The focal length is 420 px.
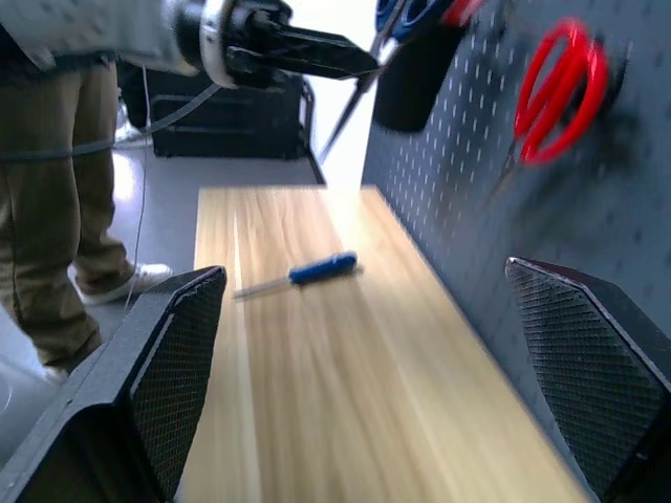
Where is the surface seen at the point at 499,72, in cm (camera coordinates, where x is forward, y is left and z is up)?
(37.3, -15.3, 16.0)

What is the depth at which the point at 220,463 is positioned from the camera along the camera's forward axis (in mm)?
299

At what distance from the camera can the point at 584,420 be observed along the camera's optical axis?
75 millimetres

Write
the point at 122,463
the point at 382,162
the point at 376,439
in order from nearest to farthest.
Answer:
the point at 122,463 < the point at 376,439 < the point at 382,162

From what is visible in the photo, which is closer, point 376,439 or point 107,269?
point 376,439

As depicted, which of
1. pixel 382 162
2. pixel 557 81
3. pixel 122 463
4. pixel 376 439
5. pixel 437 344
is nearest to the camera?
pixel 122 463

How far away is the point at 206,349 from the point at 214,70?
10.25 inches

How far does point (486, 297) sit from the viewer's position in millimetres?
433

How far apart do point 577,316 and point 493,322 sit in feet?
1.235

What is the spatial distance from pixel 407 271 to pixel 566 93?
11.67 inches

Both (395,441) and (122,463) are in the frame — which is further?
(395,441)

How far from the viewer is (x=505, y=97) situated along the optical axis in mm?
367

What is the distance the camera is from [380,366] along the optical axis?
0.388 metres

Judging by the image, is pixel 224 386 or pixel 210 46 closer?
pixel 210 46

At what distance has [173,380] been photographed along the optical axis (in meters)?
0.071

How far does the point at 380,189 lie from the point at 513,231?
1.122 ft

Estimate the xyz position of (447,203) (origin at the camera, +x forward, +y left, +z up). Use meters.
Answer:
(0.494, -0.139, 0.054)

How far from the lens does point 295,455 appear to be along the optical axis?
12.16 inches

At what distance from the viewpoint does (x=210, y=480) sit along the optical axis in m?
0.289

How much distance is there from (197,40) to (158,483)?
0.977 feet

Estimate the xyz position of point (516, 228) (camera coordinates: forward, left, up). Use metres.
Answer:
(0.376, -0.170, 0.018)

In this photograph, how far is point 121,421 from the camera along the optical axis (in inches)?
2.27
